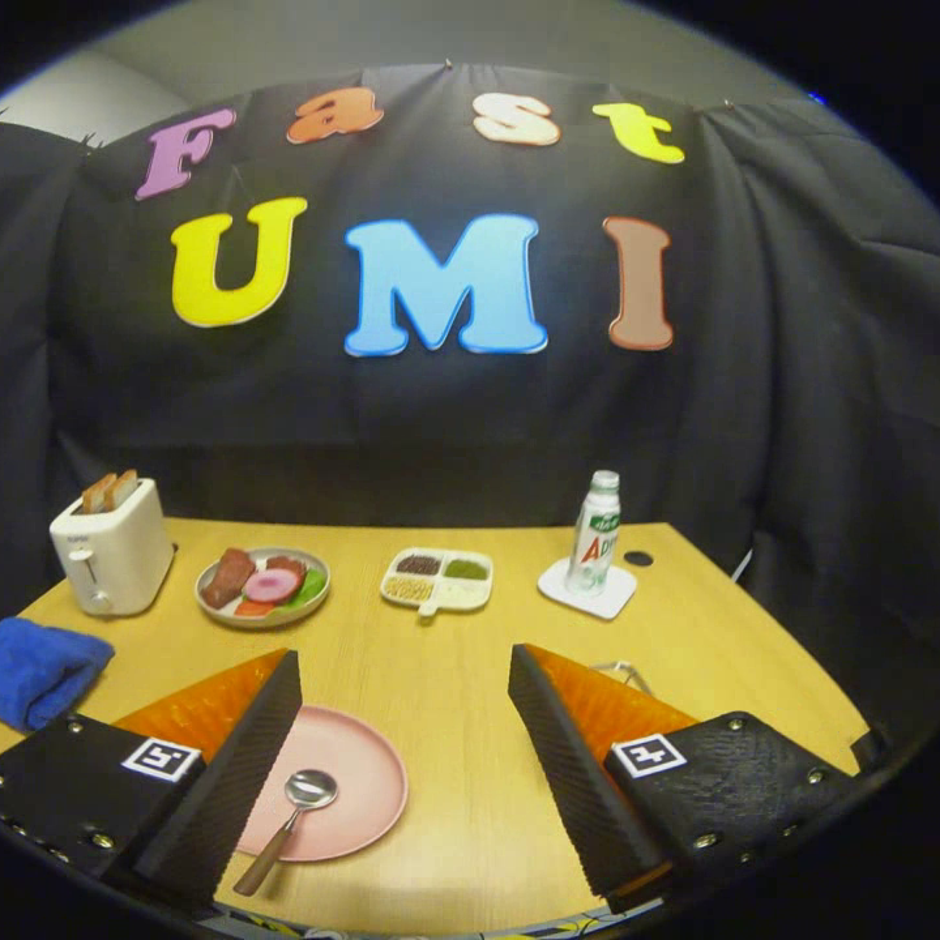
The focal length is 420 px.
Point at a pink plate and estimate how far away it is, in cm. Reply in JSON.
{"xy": [362, 782], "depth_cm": 26.0}
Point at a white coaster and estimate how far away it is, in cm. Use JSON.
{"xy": [609, 601], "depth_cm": 52.4}
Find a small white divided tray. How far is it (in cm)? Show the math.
Pixel: (439, 581)
Opposite edges: (381, 582), (492, 582)
Apparent size = 492 − 381 = 111 px
Physical size ≈ 16.0 cm
Depth = focal length × physical size / apparent size = 420 × 16.0 / 111 = 60.5 cm
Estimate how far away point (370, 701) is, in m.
0.376
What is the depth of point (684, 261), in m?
0.566
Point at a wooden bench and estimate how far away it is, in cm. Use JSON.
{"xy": [466, 652], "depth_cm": 45.9}
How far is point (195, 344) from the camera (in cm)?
65.6
